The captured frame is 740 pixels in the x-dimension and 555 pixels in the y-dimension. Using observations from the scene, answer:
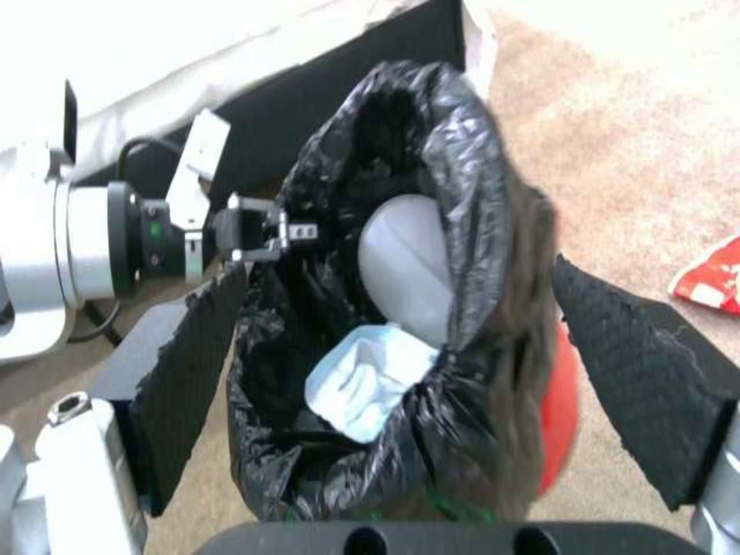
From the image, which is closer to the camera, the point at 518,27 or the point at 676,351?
the point at 676,351

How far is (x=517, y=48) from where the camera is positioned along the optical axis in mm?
1332

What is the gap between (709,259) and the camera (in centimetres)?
64.3

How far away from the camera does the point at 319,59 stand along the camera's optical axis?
800 mm

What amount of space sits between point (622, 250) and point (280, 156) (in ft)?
2.395

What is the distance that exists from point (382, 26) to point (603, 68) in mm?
726

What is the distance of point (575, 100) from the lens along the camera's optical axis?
1052 millimetres

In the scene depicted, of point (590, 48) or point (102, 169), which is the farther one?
point (590, 48)

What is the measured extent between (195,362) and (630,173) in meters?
0.993

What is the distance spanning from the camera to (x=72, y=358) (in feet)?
3.265

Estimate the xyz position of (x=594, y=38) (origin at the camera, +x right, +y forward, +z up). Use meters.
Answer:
(0.736, 1.222, 0.591)

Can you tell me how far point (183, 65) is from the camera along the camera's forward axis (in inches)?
28.40

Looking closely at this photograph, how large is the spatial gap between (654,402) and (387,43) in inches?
33.35

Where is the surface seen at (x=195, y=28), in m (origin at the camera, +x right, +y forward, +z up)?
(-0.328, 0.702, 0.353)

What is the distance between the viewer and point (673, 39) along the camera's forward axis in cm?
109.0

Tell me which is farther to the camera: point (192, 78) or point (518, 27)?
point (518, 27)

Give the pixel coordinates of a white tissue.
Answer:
(370,389)

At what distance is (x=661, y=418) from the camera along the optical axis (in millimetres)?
82
